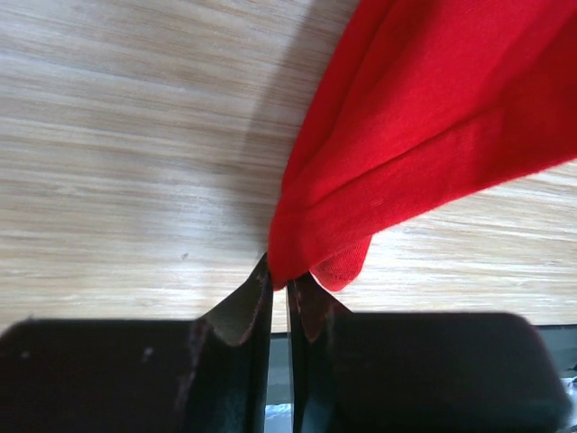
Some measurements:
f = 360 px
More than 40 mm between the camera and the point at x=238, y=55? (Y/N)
Y

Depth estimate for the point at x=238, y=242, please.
14.4 cm

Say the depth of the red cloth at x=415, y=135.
10.8 cm

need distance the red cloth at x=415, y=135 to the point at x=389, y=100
1.6 cm

